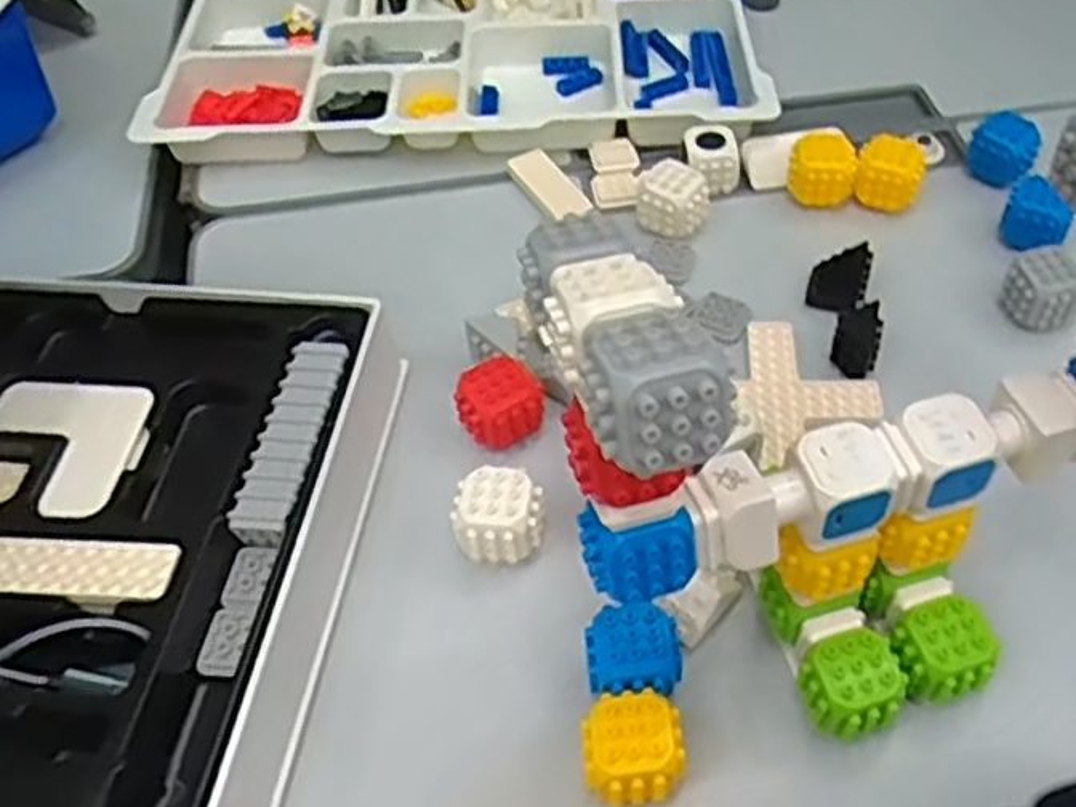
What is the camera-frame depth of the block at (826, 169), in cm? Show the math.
Edge pixels: (823, 129), (823, 209)
Actual size across the view ≈ 4.7 cm
Apparent size = 209 − 129 = 80 px
Focal length ≈ 1030 px
Distance = focal length × actual size ÷ apparent size = 1030 × 4.7 ÷ 80 = 60.5 cm
